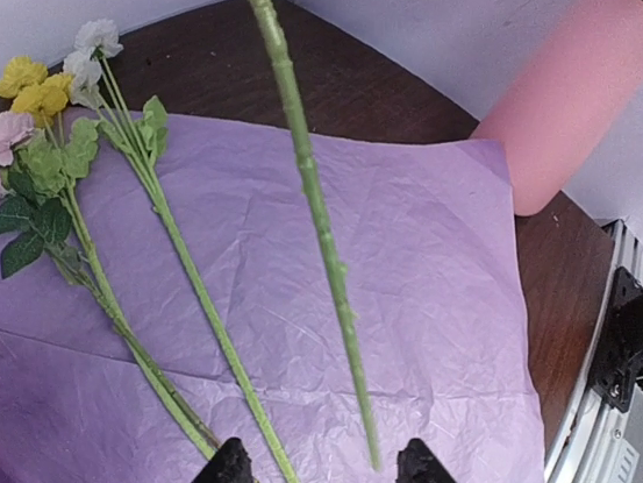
> Between pixel column 45, row 203 and pixel column 512, row 324, which is nearer the lens?
pixel column 45, row 203
> What's the difference between how far pixel column 473, row 101 is and how far pixel column 395, row 453 is from the camera? In inches, please. Just the number.
11.8
> From where this photo was taken, how far away is pixel column 536, row 158? In inches, please. Just the number.
13.6
> Pixel column 585, row 290 and pixel column 414, row 58: distance? In inches, please. Just the number.
16.8
> Guess how far pixel column 585, row 290 is from the lens. In inches, please. Just the number.
15.2
> What is the distance between the camera and pixel column 414, row 58? In inches, please. Just the number.
22.6
> Based on this photo, what's the distance between pixel column 512, row 324 and pixel column 395, row 453? In inches, please. Just the number.
6.2
